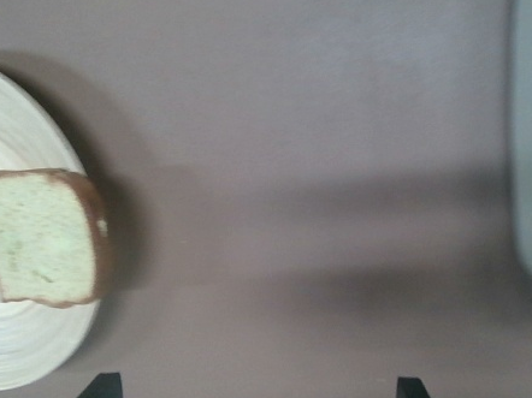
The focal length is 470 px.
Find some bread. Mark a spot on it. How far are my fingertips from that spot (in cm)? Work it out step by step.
Where the fingertips would meet: at (263, 387), depth ~ 16.4 cm
Bread: at (43, 219), depth ~ 37.2 cm
Ahead = object depth - fingertip depth = 37.2 - 16.4 = 20.8 cm
Right of the fingertips ~ -19.0 cm
Down from the fingertips ~ -5.9 cm
Straight-line distance = sqrt(ahead**2 + right**2 + down**2) = sqrt(20.8**2 + (-19.0)**2 + (-5.9)**2) = 28.8 cm
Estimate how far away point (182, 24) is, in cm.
35.4
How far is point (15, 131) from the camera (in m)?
0.385
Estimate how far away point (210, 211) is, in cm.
38.4
